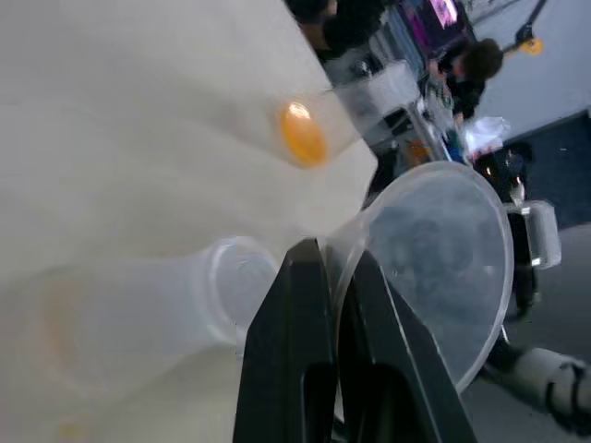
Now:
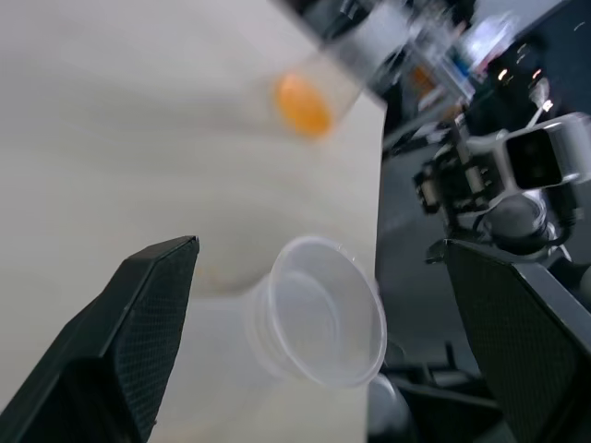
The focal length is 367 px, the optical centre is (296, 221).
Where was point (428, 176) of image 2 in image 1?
moved
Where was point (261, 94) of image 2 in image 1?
[265, 112]
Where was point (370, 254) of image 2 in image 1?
hidden
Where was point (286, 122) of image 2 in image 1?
[281, 144]
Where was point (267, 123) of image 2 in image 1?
[263, 139]
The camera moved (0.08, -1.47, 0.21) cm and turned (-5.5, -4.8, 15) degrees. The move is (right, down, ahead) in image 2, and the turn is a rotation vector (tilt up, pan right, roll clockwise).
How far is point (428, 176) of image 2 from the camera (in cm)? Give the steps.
In image 1: it moved, so can't triangulate
Estimated depth ≈ 30.6 cm
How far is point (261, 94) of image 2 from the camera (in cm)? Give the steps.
In image 1: (265, 112)
Lens distortion: small
Without the rotation = (265, 112) rotated by (5.5, 4.8, -15) degrees = (262, 82)
Shift in y = 82 − 94 = -12 px
Pixels from centre = 82 − 221 = -139 px
Depth = (focal length × move down − pixels from centre × move ahead) ÷ shift = (367 × (-1.47) − (-139) × 0.21) ÷ (-12) = (-539.49 − (-29.19)) ÷ (-12) = -510.3 ÷ (-12) = 42.5 cm
